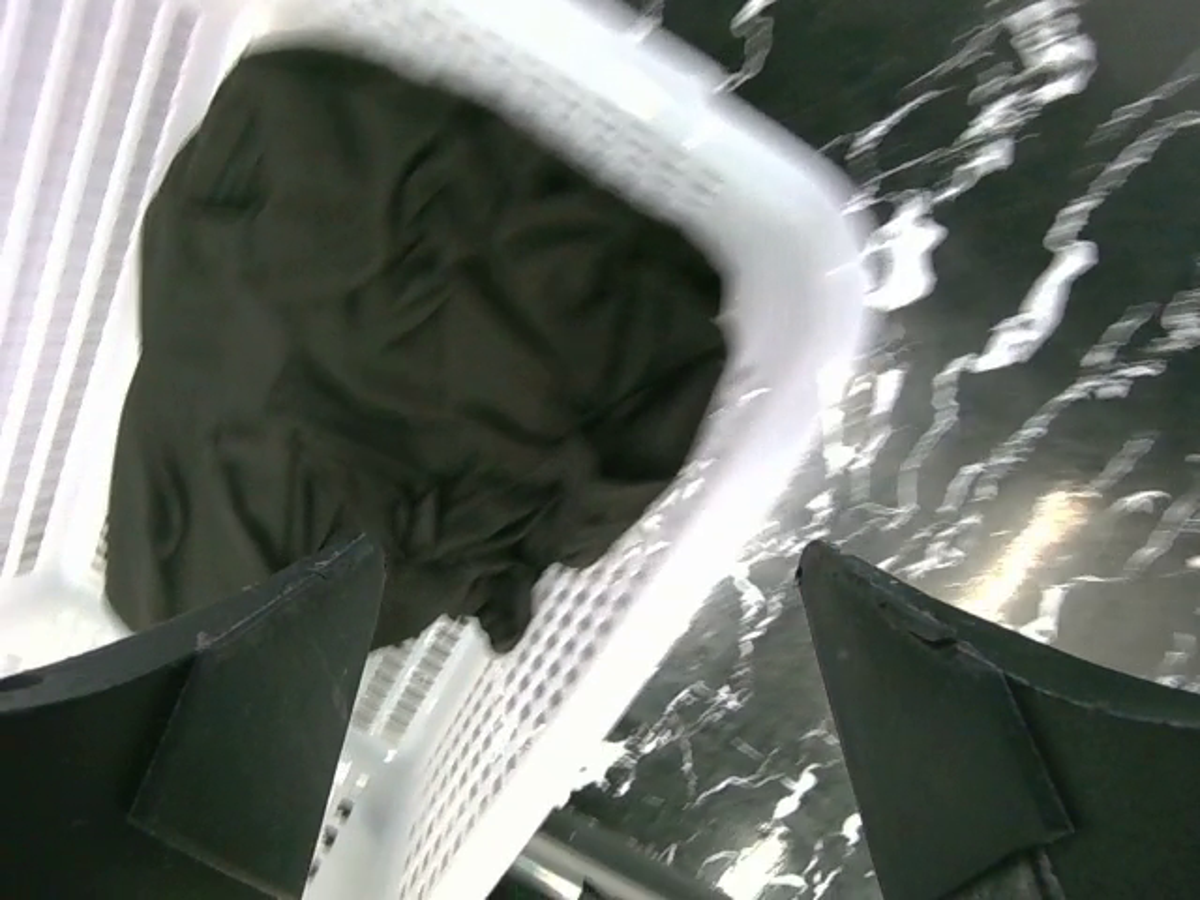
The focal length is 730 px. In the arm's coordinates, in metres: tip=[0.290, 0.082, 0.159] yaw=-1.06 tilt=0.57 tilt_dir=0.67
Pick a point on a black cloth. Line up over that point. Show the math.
Black cloth: at (419, 338)
Spot straight below the gripper: (621, 449)
Gap right in the picture ≈ -0.069 m
Gap up in the picture ≈ 0.028 m
Picture right, in the arm's axes = (cos(yaw), sin(yaw)) = (cos(-1.06), sin(-1.06)) = (0.489, -0.872)
Picture up, in the arm's axes = (-sin(yaw), cos(yaw)) = (0.872, 0.489)
Move = gap right × picture right + gap up × picture up = -0.069 × (0.489, -0.872) + 0.028 × (0.872, 0.489) = (-0.009, 0.074) m
Goal = tip + move = (0.290, 0.082) + (-0.009, 0.074) = (0.281, 0.156) m
Distance to move = √((-0.009)² + 0.074²) = 0.075 m
Lined up before the move (within 0.02 m)? 0.075 ≥ 0.02, so no
